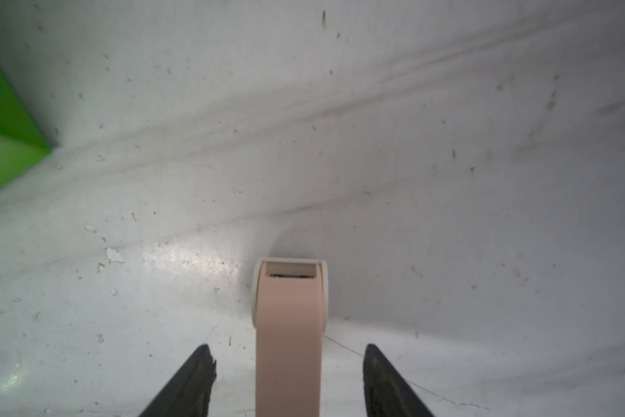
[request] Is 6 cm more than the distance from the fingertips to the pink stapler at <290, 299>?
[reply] yes
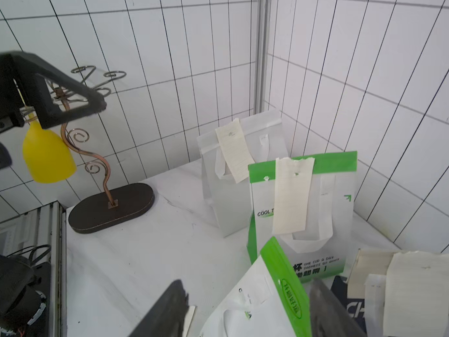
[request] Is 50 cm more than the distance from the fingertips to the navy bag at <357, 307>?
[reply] yes
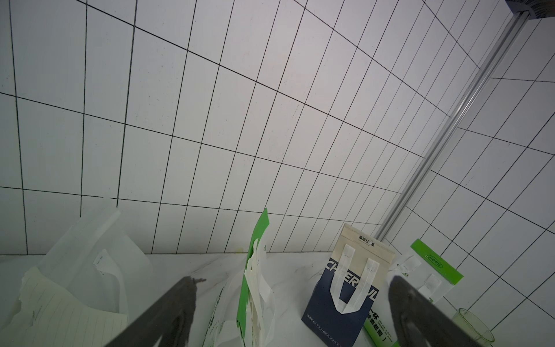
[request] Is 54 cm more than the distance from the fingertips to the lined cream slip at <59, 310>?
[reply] yes
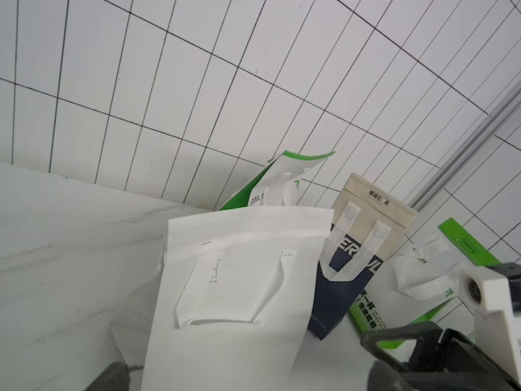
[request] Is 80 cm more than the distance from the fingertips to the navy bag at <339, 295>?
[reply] yes
